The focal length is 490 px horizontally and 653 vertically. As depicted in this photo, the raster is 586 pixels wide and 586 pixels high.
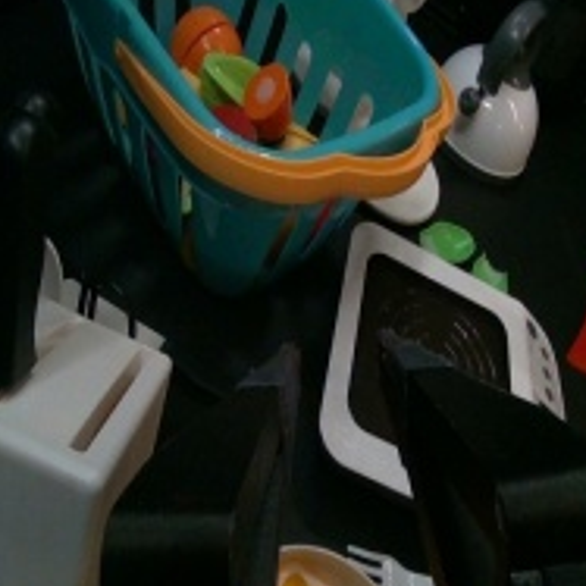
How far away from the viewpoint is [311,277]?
0.358 m

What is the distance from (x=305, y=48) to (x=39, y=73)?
19.9 cm

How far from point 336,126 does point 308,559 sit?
0.229 metres

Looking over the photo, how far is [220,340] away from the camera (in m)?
0.314

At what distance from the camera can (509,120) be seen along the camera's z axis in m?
0.475

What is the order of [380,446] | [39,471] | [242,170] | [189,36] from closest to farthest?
[39,471] < [242,170] < [380,446] < [189,36]

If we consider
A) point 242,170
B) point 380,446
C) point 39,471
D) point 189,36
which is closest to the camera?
point 39,471

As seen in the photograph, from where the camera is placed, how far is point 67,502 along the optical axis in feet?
0.458

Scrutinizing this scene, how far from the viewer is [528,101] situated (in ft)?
1.577

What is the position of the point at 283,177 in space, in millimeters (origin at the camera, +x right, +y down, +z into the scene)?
(-4, -38, 213)

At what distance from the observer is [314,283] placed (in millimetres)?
356

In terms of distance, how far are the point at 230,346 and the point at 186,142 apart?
12.8 cm

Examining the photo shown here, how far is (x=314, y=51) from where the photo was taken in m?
0.371

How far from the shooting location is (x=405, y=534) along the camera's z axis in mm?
286

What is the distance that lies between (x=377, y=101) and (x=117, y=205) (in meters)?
0.185

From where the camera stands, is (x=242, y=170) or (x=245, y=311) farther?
(x=245, y=311)

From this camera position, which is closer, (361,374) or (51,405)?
(51,405)

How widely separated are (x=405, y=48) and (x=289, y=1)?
4.28 inches

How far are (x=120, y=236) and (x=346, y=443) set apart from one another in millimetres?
177

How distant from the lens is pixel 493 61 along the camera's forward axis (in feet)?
1.505

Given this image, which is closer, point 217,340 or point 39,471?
point 39,471

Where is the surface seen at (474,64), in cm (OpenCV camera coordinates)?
(18.3, -17.3, 47.9)

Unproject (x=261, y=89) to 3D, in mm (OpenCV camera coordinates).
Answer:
(-21, -104, 334)
